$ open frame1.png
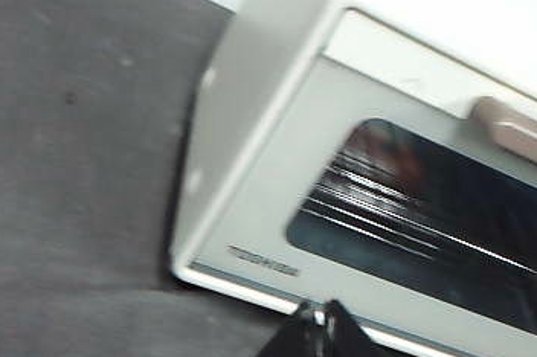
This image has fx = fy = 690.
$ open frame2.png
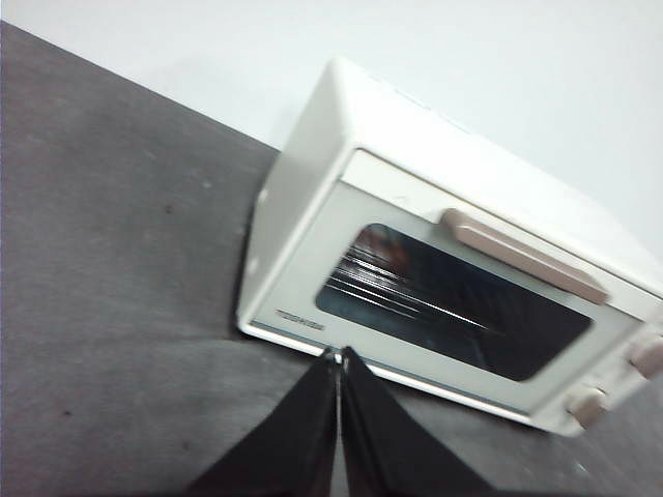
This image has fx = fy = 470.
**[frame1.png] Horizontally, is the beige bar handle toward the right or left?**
right

